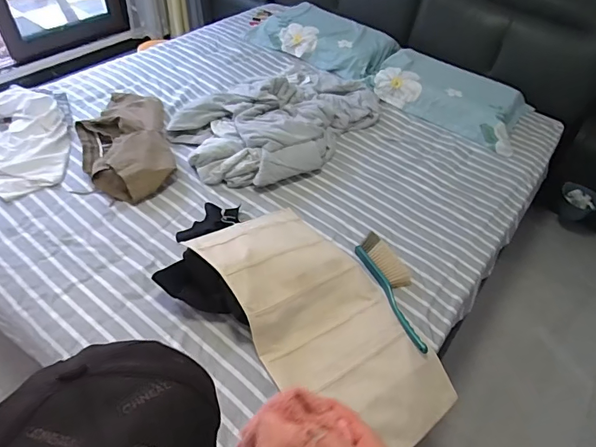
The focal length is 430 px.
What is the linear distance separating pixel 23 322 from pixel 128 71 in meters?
1.22

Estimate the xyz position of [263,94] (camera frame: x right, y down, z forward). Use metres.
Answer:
(-0.130, -0.492, 1.654)

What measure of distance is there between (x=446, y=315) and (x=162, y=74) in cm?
157.6

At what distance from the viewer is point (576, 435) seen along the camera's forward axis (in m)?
1.24

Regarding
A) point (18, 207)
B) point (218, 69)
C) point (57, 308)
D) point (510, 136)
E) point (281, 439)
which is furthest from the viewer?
point (218, 69)

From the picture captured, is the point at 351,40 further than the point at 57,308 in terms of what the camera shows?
Yes

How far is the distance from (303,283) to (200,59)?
141.3cm

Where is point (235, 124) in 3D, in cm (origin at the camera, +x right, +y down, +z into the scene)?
(-21.9, -35.2, 155.0)

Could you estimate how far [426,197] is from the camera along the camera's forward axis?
4.726 ft

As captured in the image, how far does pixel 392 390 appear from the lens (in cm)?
99.2

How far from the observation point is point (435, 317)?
1.14 meters

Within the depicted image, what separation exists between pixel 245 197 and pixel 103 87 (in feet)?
2.88

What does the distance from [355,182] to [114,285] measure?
829 mm

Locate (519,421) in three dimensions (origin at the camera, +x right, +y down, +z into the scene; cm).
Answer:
(69.2, 61.8, 129.3)

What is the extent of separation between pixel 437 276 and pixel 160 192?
0.92 meters

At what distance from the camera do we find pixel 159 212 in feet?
4.47

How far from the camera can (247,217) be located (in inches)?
53.99

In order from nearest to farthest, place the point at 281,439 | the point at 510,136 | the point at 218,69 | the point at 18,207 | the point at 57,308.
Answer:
the point at 281,439
the point at 57,308
the point at 18,207
the point at 510,136
the point at 218,69

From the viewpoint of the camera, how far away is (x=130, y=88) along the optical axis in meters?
1.83

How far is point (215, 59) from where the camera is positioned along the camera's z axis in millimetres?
2103

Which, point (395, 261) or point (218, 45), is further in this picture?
point (218, 45)

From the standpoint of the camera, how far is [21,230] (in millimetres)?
1255

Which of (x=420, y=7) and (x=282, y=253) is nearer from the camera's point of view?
(x=282, y=253)
